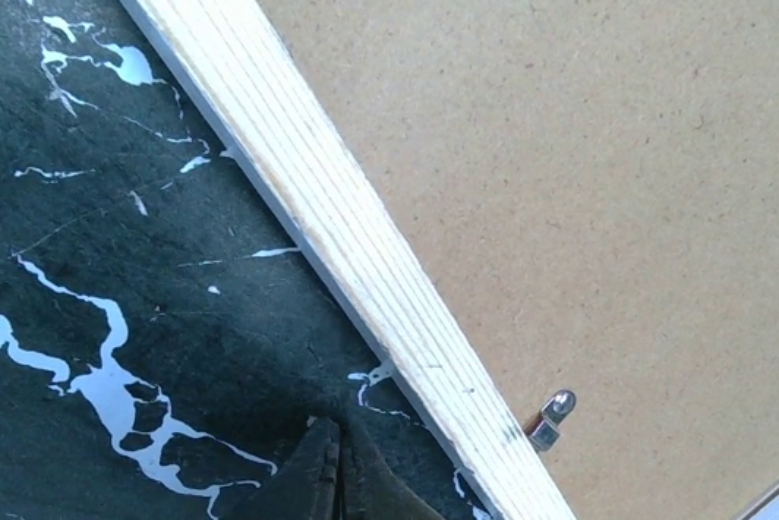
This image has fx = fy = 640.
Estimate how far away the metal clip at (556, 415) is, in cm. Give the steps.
Real size ~ 1.7 cm
Endpoints: (532, 444), (574, 394)
Size in the image = sqrt((574 - 532)**2 + (444 - 394)**2) = 65 px
Depth = focal length * real size / size in the image = 640 * 1.7 / 65 = 16.7 cm
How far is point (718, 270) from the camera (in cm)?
16.1
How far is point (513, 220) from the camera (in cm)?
13.9
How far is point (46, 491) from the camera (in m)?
0.133
